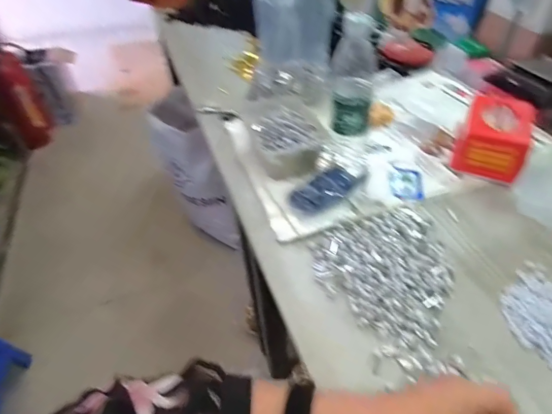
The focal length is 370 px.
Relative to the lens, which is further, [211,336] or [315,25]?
[211,336]

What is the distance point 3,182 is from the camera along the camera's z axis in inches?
67.31

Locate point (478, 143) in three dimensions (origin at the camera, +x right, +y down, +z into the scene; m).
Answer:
(0.314, -0.099, 0.554)

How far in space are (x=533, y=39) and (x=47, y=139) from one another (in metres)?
2.525

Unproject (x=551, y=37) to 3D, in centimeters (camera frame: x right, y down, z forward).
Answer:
(126.2, -77.6, 160.5)

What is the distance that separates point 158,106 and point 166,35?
215 mm

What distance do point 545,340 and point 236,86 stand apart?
2.748 feet

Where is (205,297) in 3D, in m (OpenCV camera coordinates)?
(-0.277, 0.360, 1.527)

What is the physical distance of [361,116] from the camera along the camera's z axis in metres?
0.549

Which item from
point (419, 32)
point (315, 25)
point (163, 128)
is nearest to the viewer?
point (315, 25)

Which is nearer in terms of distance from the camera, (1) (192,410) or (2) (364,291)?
(1) (192,410)

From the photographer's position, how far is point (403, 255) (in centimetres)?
47.3

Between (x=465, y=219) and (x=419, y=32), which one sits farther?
(x=419, y=32)

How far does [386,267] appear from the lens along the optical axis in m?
0.458

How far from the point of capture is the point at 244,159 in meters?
0.629

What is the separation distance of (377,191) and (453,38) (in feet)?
6.831

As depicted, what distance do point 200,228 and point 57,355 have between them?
2.044 feet

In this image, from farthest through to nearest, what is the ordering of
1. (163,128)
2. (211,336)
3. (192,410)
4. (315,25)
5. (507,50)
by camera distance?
(507,50), (211,336), (163,128), (315,25), (192,410)

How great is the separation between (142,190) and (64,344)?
1.919 feet

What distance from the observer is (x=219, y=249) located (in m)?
1.511

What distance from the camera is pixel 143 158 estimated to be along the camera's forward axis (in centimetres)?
126.6

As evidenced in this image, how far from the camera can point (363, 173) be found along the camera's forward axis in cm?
59.0

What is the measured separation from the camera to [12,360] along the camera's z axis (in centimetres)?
124.5
